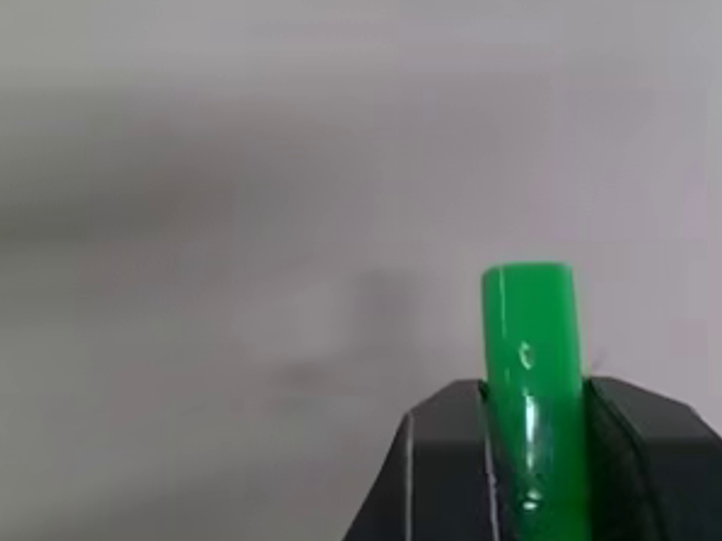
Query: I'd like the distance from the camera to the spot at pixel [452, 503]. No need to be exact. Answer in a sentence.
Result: Along the camera's viewing axis, the spot at pixel [452, 503] is 3in out.
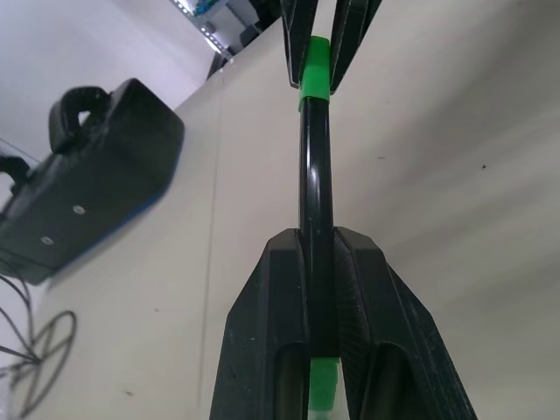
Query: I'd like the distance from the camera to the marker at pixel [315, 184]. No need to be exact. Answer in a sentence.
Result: Along the camera's viewing axis, the marker at pixel [315, 184] is 4in out.
